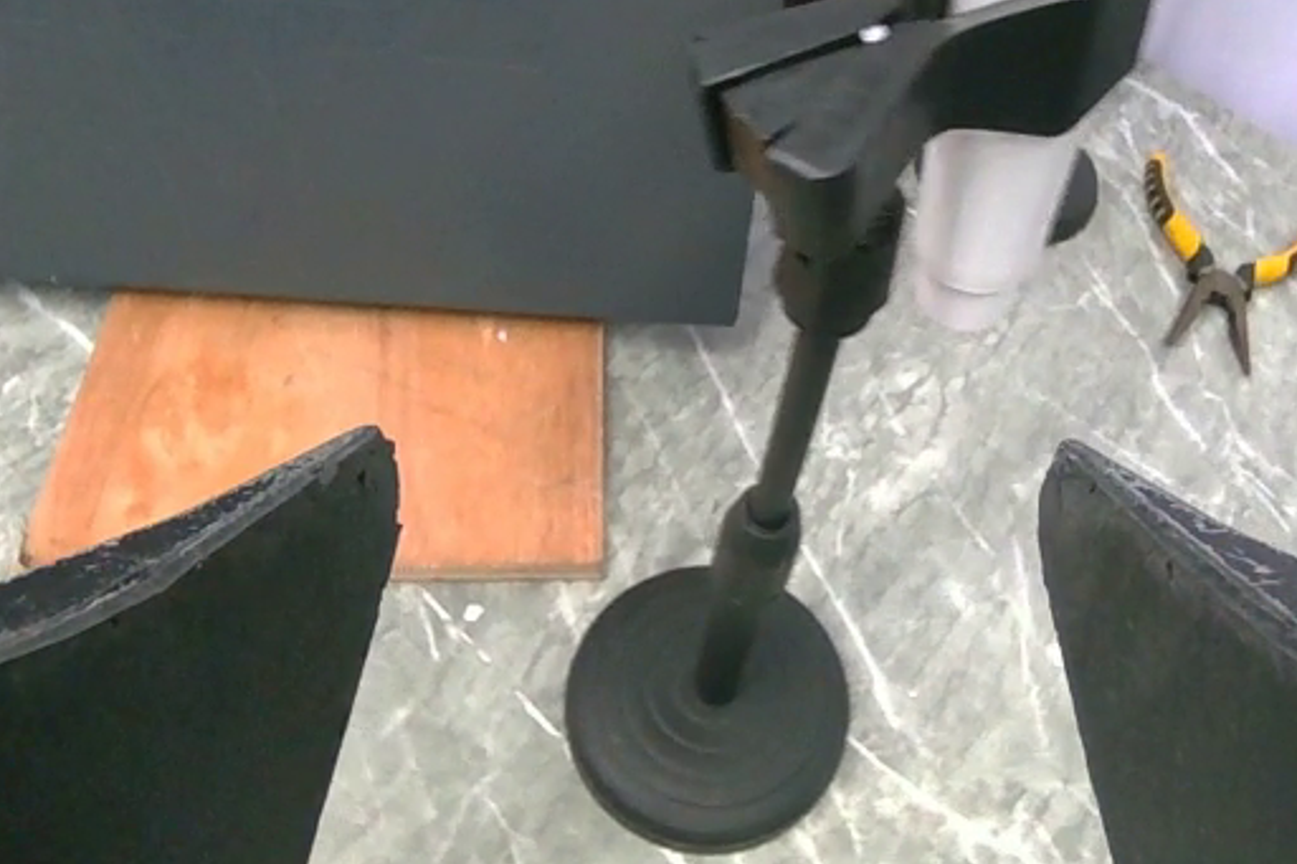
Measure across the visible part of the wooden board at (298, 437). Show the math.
Physical size ~ 21.8 cm
Opposite edges: (66, 428), (600, 449)
Size in pixels = sqrt((600 - 66)**2 + (449 - 428)**2) = 534 px
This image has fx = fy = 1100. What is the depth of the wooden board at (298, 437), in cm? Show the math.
Distance from the camera = focal length * physical size / size in pixels = 1100 * 21.8 / 534 = 44.9 cm
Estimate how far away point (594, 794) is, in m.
0.40
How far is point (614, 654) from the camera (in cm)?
41.9
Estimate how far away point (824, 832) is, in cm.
40.4
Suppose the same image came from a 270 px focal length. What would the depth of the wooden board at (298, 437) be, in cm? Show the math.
Distance from the camera = focal length * physical size / size in pixels = 270 * 21.8 / 534 = 11.0 cm
